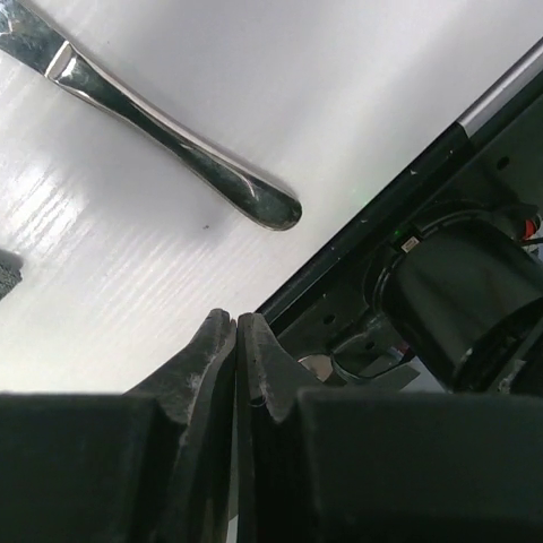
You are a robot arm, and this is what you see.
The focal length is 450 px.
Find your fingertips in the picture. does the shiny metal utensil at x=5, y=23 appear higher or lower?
higher

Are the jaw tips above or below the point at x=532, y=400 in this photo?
above

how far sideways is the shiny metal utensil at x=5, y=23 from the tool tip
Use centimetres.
left 5.9 centimetres

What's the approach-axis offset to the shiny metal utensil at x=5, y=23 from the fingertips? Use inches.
1.5 inches

